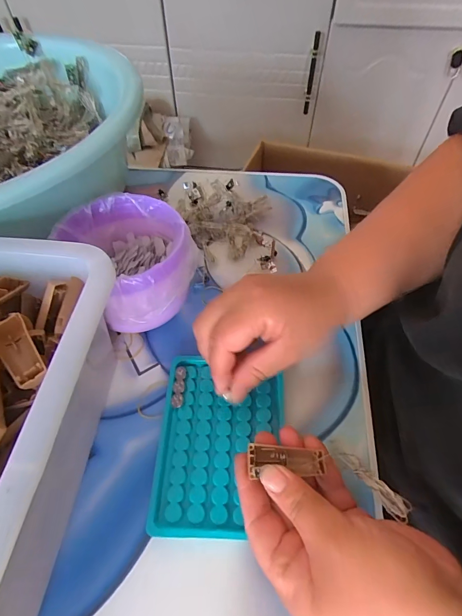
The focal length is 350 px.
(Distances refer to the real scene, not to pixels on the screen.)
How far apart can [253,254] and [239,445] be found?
203mm

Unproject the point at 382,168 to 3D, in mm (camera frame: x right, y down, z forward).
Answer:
(298, -275, 692)

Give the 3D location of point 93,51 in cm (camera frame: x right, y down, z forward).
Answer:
(-16.4, -30.7, 42.1)

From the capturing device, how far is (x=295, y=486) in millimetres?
207

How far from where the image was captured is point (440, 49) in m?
0.789

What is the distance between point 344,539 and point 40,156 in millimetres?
438

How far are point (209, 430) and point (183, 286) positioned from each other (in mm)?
119

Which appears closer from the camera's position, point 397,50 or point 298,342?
point 298,342

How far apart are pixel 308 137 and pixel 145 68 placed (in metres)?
0.471

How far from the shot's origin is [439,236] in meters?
0.274

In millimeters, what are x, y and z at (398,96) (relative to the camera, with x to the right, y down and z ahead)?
(423, -533, 888)

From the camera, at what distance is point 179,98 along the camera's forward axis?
0.965m

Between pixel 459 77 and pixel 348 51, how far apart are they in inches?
11.10

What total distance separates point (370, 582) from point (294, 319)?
0.141 metres

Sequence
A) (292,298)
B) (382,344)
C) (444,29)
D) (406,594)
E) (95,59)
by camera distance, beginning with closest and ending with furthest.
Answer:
(406,594) → (292,298) → (382,344) → (95,59) → (444,29)

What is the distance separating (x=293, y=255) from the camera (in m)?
0.389

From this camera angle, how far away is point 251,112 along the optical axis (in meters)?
0.974

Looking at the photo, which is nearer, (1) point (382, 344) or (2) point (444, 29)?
(1) point (382, 344)

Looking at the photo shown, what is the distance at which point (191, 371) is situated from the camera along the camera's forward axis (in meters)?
0.301

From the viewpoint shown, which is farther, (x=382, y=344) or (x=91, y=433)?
(x=382, y=344)

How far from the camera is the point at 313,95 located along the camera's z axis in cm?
91.1

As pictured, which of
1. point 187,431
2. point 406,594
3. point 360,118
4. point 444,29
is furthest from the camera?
point 360,118

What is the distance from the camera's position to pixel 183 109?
98.5 cm
